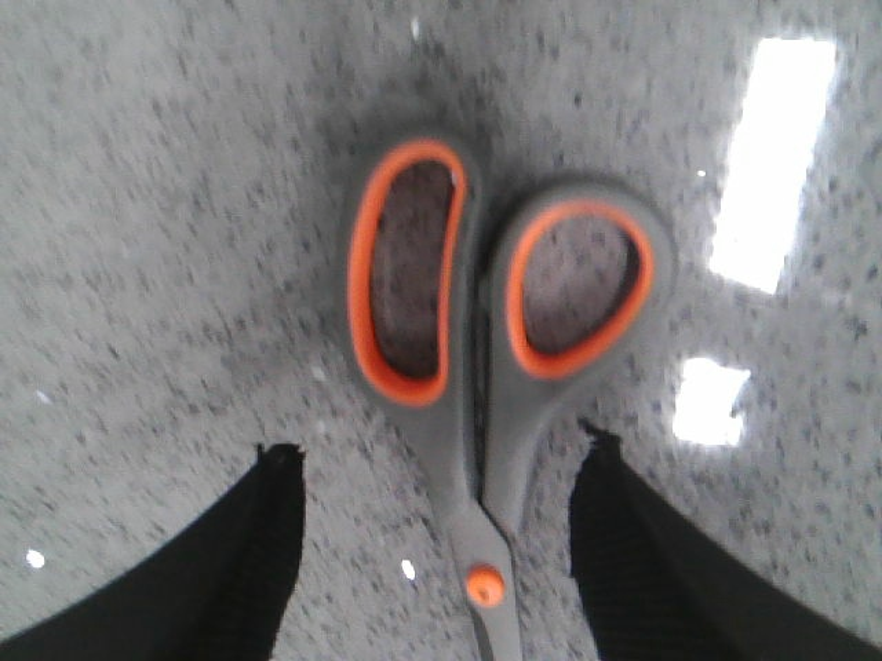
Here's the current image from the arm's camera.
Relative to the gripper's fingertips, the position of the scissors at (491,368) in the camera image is higher.
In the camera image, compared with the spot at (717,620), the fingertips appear higher.
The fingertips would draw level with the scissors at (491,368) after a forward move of 2.2 inches.
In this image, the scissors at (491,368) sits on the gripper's right.
